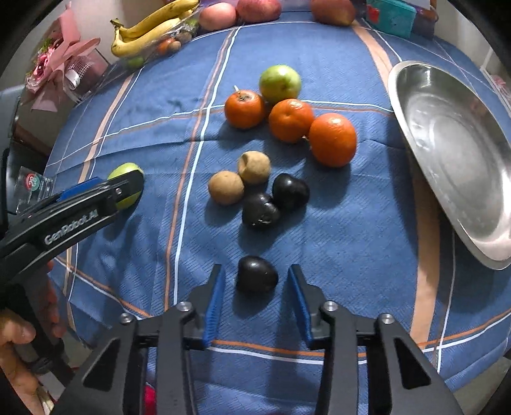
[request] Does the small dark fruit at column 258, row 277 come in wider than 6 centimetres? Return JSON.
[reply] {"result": false}
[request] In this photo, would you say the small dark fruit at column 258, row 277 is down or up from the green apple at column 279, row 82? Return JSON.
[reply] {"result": "down"}
